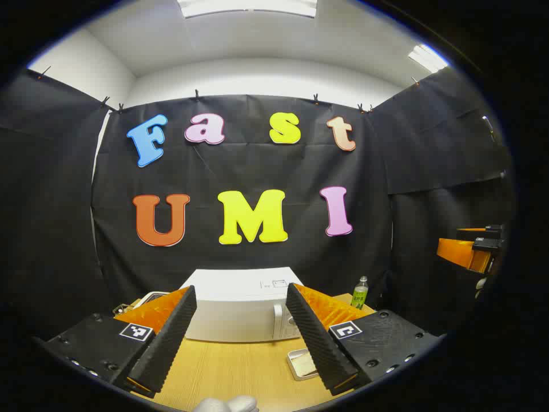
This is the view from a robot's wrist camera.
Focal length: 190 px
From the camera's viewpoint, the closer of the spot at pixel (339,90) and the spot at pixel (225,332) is the spot at pixel (225,332).
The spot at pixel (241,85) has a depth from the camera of 36.9 in.
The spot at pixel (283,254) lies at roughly 34.5 in from the camera.
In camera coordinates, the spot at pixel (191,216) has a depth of 31.6 in.
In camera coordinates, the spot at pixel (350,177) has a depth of 37.9 in.
